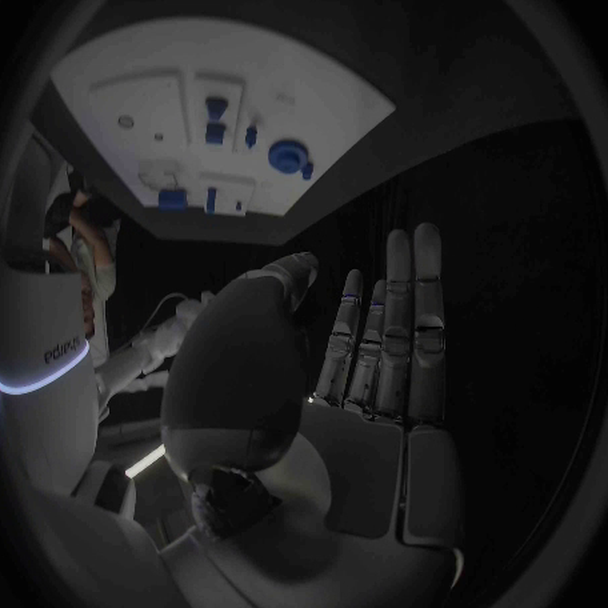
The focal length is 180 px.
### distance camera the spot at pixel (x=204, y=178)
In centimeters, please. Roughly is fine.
27 cm

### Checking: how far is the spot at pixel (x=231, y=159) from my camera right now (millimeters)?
240 mm

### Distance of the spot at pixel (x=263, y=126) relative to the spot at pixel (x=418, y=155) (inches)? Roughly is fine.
9 in

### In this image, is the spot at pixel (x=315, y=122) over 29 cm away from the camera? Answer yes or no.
No

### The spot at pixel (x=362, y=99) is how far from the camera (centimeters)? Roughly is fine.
14 cm

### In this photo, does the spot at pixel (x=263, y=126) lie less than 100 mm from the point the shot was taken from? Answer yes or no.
No

